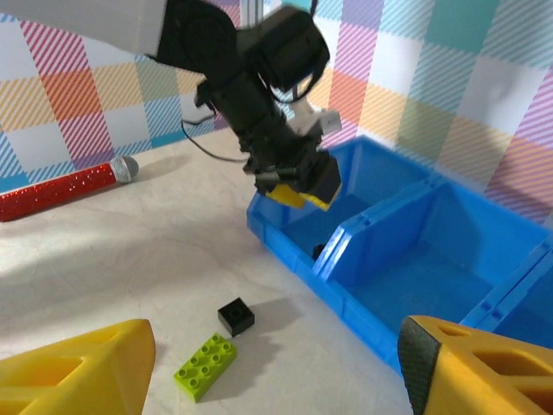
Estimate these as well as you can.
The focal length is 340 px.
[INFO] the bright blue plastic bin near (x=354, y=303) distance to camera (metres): 0.376
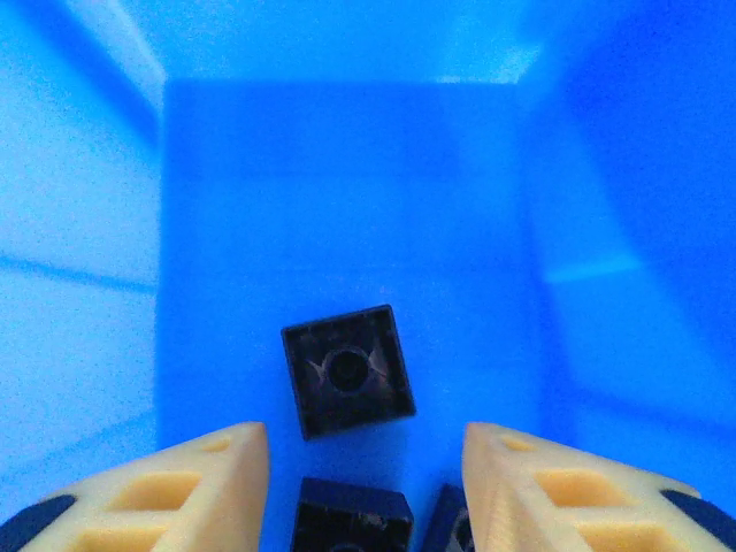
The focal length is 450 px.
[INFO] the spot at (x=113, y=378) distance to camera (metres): 0.116
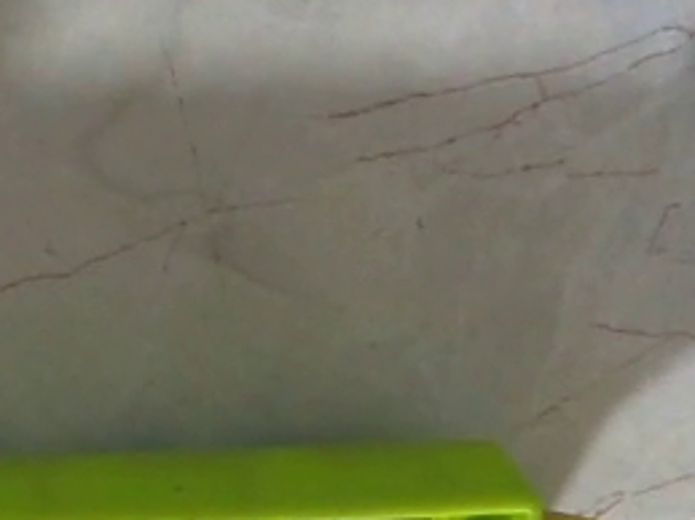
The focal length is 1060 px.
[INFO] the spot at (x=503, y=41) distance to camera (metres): 0.090
